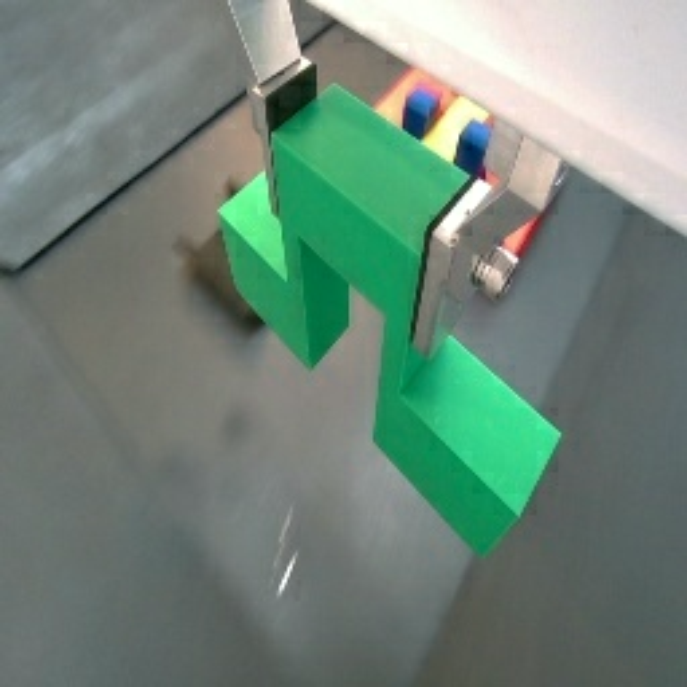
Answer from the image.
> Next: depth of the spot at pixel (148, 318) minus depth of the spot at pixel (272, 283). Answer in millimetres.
The spot at pixel (148, 318) is farther by 280 millimeters.
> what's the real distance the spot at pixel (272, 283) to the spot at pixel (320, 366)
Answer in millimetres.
It's about 255 millimeters.
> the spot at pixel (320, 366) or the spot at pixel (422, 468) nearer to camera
The nearer one is the spot at pixel (422, 468).
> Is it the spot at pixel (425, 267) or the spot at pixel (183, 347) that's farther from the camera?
The spot at pixel (183, 347) is the more distant one.
